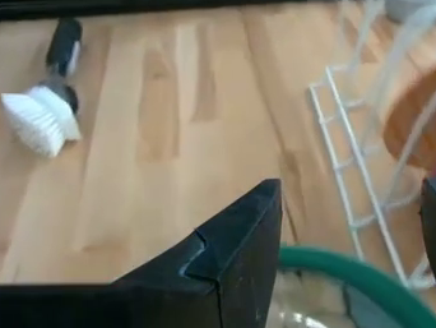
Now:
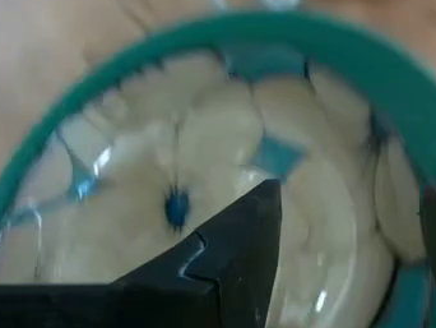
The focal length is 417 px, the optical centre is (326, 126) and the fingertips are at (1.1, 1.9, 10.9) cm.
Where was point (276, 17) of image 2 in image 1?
[403, 291]
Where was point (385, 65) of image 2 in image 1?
out of view
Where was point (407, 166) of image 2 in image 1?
out of view
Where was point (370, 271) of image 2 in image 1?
out of view
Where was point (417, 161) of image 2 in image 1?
out of view
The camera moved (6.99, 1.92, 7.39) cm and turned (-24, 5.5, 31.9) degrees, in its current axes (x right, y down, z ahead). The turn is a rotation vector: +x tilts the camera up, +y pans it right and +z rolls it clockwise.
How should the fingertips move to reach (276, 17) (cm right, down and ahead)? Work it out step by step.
In image 1: (403, 291)
Lens distortion: small
Corrected for the turn = (403, 291) rotated by (24, -5.5, -31.9) degrees = (385, 66)
Parallax in x = 385 − 276 = 109 px
Pixels from centre = 385 − 326 = 59 px
Depth = (focal length × move right − pixels from centre × move ahead) / parallax = (417 × 6.99 − 59 × 7.39) / 109 = (2914.83 − 436.01) / 109 = 2478.82 / 109 = 22.7 cm
Right of the camera = (x − centre x) × depth / focal length = (276 − 326) × 22.7 / 417 = -2.7 cm
Down from the camera = (y − centre y) × depth / focal length = (17 − 126) × 22.7 / 417 = -5.9 cm
From the fingertips = (right, down, depth) − fingertips = (-2.7, -5.9, 22.7) − (1.1, 1.9, 10.9) = (-3.8, -7.8, 11.8) cm
Between the fingers? no
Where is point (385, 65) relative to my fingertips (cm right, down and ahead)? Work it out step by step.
In image 1: out of view, so can't triangulate
Depth by eye ≈ 19.3 cm
Right of the camera = (x − centre x) × depth / focal length = (385 − 326) × 19.3 / 417 = 2.7 cm
Down from the camera = (y − centre y) × depth / focal length = (65 − 126) × 19.3 / 417 = -2.8 cm
From the fingertips = (right, down, depth) − fingertips = (2.7, -2.8, 19.3) − (1.1, 1.9, 10.9) = (1.6, -4.7, 8.4) cm
Between the fingers? no
